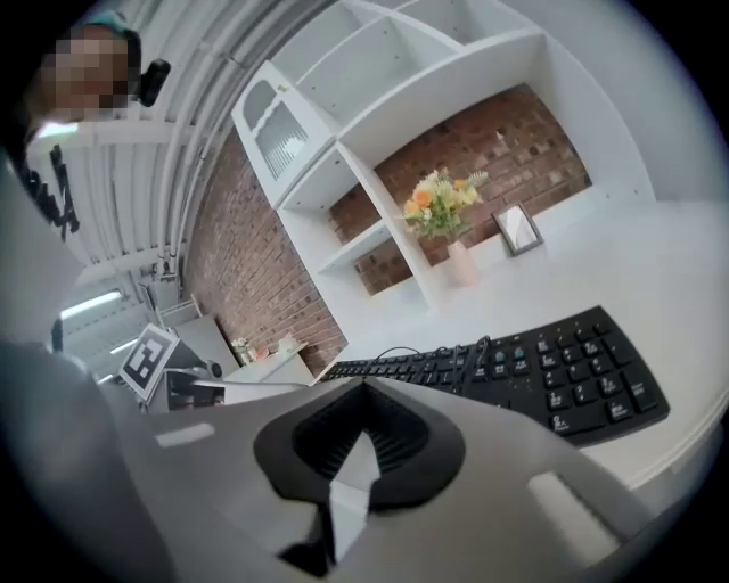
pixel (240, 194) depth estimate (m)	0.973
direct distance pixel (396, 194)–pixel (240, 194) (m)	1.119
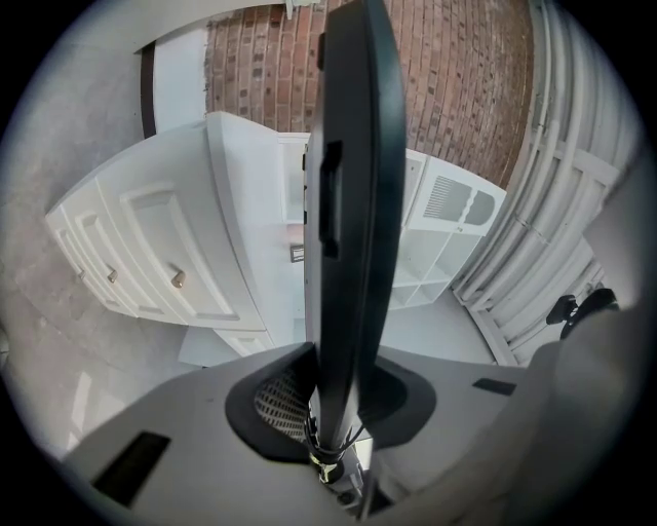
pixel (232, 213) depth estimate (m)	0.161
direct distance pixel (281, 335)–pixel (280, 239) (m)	0.331
